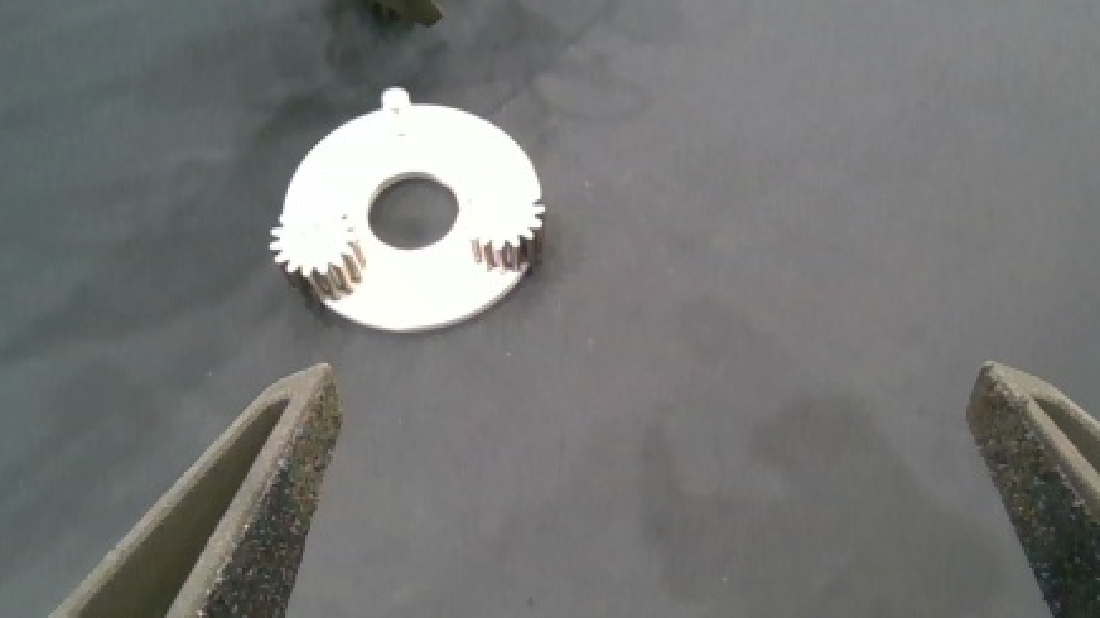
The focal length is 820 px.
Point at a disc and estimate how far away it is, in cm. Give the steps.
Pixel: (412, 218)
Opposite edges: (327, 304), (501, 130)
Size in the image = √((501 - 327)² + (304 - 130)²) = 246 px
True size ≈ 13.8 cm
Distance = focal length · true size / size in the image = 820 · 13.8 / 246 = 46.0 cm
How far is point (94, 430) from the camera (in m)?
0.41
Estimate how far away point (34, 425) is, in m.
0.41
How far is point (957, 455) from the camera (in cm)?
40.3
